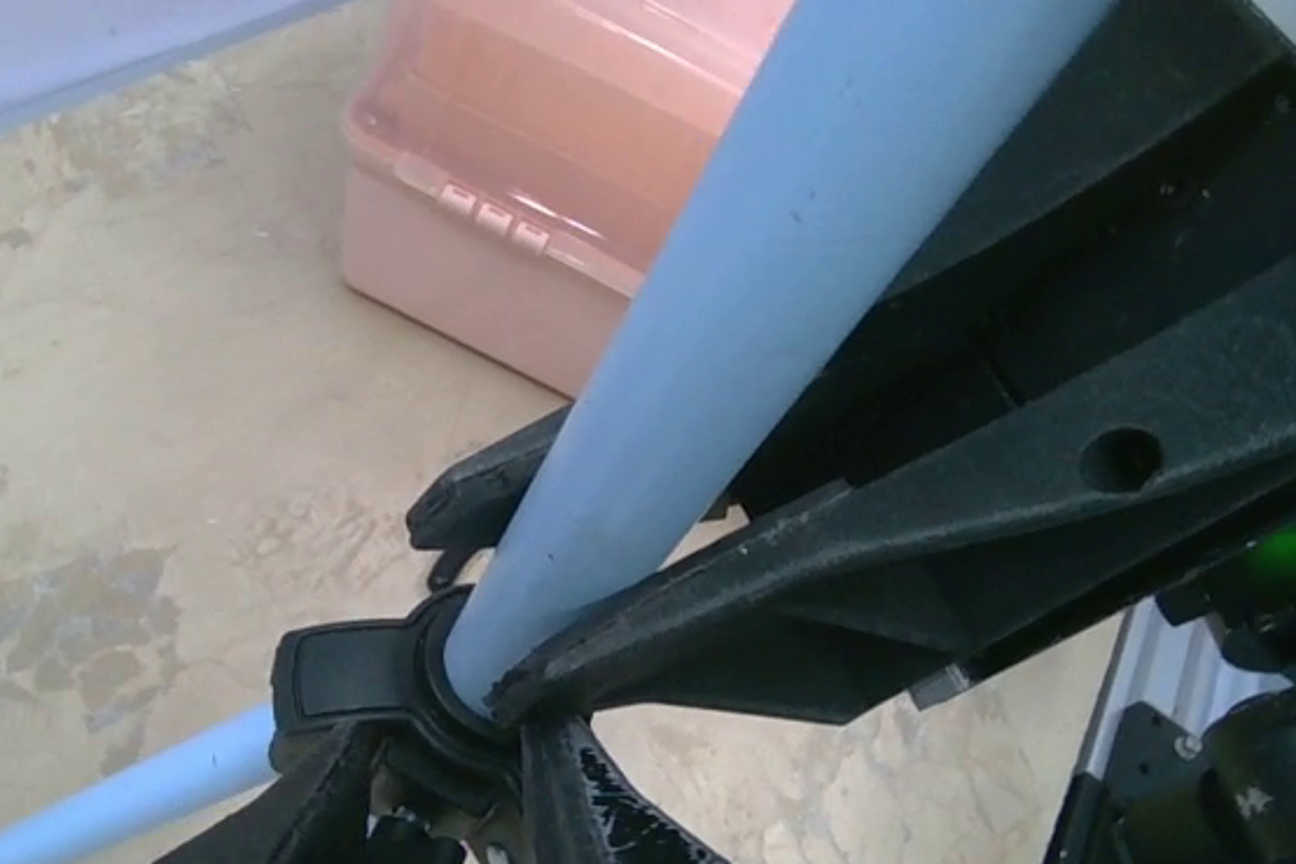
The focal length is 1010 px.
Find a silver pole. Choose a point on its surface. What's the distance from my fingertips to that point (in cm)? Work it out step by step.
Where the fingertips would meet: pixel (459, 733), depth ≈ 14.8 cm
Silver pole: pixel (900, 85), depth ≈ 7.8 cm
Ahead = object depth − fingertip depth = 7.8 − 14.8 = -7.0 cm
Right of the fingertips ≈ 3.8 cm
Down from the fingertips ≈ -6.2 cm
Total distance = √(ahead² + right² + down²) = √((-7.0)² + 3.8² + (-6.2)²) = 10.1 cm
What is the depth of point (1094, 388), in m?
0.12
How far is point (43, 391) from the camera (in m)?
0.49
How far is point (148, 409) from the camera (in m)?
0.50
